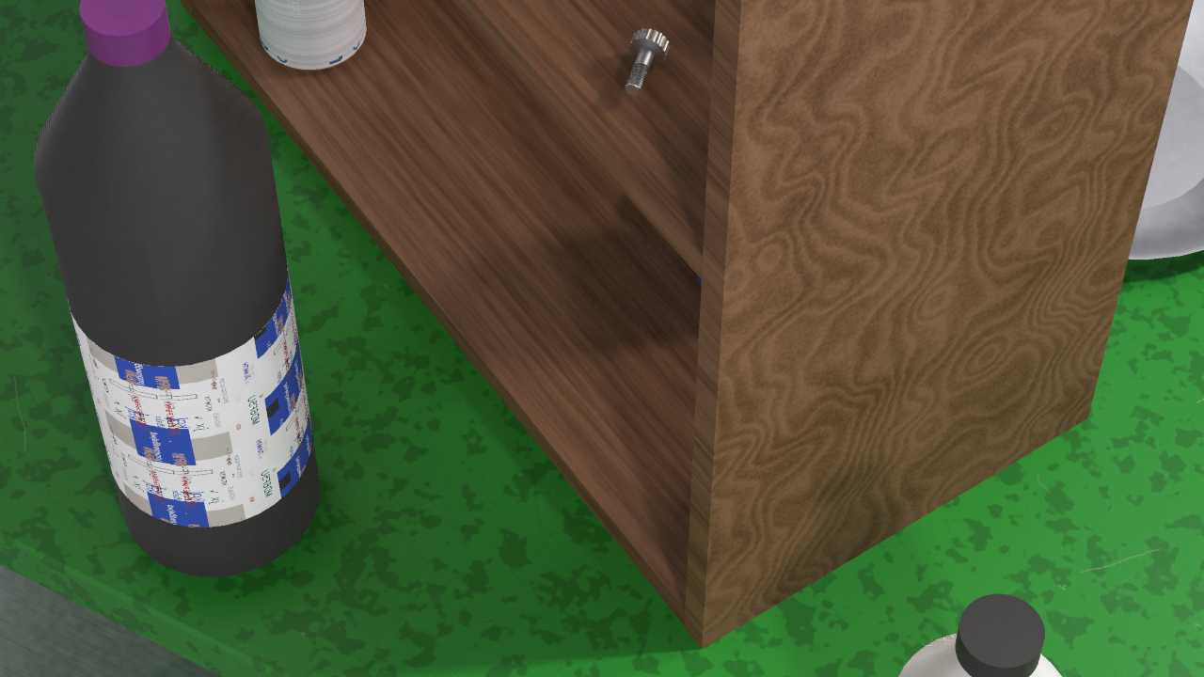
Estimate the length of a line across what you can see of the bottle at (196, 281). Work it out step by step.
True span ≈ 8.6 cm
Opposite edges: (67, 301), (287, 268)
Span in pixels = sqrt((287 - 67)^2 + (301 - 268)^2) = 222 px
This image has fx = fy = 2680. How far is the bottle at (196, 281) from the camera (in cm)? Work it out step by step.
Distance from the camera = focal length * true span / span in pixels = 2680 * 8.6 / 222 = 103.8 cm
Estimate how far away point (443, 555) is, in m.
1.177
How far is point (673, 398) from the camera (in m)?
1.212
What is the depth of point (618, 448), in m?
1.196
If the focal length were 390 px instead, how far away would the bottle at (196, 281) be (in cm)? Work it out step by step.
Distance from the camera = focal length * true span / span in pixels = 390 * 8.6 / 222 = 15.1 cm
